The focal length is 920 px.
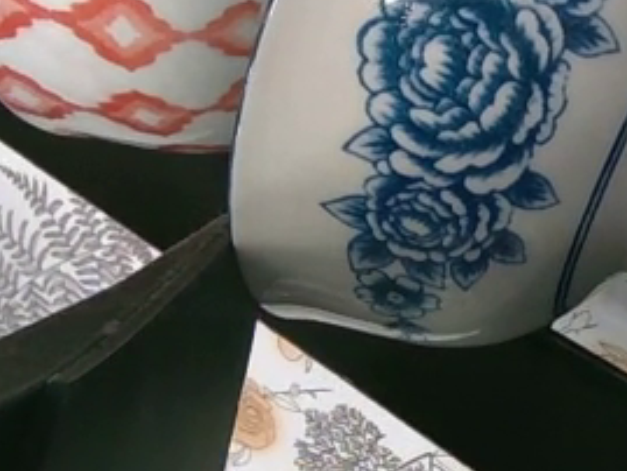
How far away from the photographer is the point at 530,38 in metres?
0.101

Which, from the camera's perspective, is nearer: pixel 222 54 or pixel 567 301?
pixel 567 301

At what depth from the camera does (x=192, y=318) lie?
0.395 ft

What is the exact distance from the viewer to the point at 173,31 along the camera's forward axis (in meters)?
0.148

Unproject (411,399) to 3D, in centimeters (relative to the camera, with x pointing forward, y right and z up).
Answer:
(19.5, 2.1, -3.4)

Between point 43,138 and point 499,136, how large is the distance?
0.549 feet

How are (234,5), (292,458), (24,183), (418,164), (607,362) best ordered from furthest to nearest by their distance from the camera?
1. (24,183)
2. (292,458)
3. (607,362)
4. (234,5)
5. (418,164)

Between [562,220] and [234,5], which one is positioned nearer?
[562,220]

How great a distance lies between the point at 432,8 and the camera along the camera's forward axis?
3.98 inches

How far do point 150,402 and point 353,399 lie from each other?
0.207 metres

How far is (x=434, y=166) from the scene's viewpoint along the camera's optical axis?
0.356 feet

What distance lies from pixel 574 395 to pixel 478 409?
2.6 cm

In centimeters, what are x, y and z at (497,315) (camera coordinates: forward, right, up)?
(12.3, 2.5, -1.1)

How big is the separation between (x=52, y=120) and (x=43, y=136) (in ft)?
0.241

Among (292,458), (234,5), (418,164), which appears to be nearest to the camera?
(418,164)

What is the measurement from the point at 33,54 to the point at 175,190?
0.283 feet

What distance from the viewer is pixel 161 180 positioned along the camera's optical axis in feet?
0.796

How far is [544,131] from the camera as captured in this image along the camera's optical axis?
0.105 meters

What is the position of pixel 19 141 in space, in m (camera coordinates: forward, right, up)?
(0.246, -0.073, 0.025)

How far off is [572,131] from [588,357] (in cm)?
12.8

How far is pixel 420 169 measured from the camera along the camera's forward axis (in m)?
0.109

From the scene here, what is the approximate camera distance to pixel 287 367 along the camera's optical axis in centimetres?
32.3

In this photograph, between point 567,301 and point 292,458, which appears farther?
point 292,458
